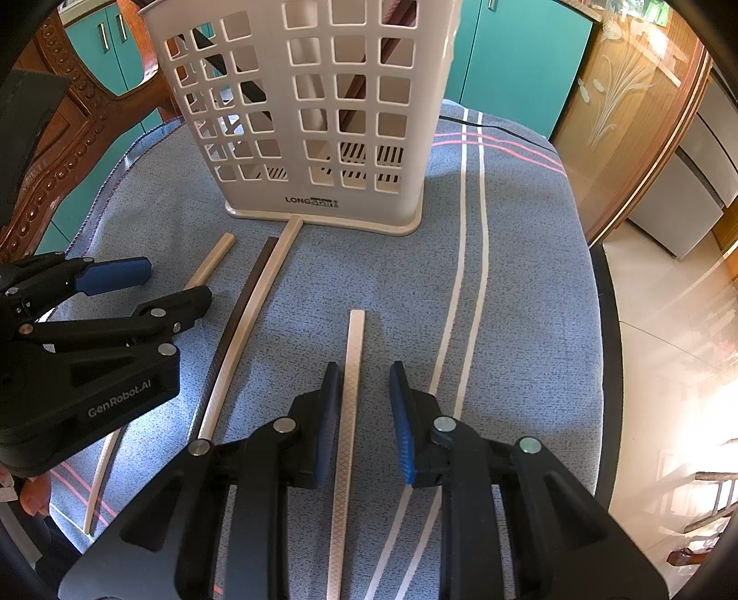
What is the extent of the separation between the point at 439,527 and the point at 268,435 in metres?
0.09

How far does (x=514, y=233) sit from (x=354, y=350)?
12.0cm

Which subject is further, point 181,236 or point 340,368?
point 181,236

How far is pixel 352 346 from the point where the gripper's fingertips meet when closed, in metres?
0.02

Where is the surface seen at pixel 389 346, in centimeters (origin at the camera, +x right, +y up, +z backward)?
(1.1, -2.2, -13.4)

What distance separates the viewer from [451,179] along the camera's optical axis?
18.2cm

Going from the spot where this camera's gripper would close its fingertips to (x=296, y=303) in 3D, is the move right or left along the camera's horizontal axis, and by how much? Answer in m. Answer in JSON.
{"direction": "left", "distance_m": 0.037}

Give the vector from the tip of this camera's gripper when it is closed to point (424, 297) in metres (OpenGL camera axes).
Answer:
(0.029, 0.038, -0.016)

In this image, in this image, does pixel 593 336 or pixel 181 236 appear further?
pixel 181 236

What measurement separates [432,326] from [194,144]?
0.26 metres

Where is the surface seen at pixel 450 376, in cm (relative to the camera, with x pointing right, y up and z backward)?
(4.0, -3.5, -12.6)

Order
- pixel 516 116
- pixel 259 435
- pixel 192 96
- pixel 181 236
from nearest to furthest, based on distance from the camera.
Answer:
1. pixel 259 435
2. pixel 192 96
3. pixel 181 236
4. pixel 516 116

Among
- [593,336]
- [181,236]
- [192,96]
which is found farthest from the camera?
[181,236]

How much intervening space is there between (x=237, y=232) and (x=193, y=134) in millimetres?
72

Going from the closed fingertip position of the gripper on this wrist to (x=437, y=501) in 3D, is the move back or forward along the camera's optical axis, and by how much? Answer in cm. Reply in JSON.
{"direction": "back", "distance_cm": 3.1}

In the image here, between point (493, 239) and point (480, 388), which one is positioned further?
point (493, 239)

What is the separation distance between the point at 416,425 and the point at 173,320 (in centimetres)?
10.8

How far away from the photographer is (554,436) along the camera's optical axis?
10.2 cm

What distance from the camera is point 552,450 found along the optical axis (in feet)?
0.33

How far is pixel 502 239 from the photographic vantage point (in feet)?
0.51

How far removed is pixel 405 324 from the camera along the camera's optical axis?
0.455 ft

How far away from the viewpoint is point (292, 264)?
6.14 inches

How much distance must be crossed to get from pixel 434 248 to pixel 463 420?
9.5cm

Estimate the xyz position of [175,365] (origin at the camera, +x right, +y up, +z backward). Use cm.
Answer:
(-6.9, -2.3, -8.4)

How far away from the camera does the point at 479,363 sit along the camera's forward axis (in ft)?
0.42

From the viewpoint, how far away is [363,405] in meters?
0.12

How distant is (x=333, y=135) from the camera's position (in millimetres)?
115
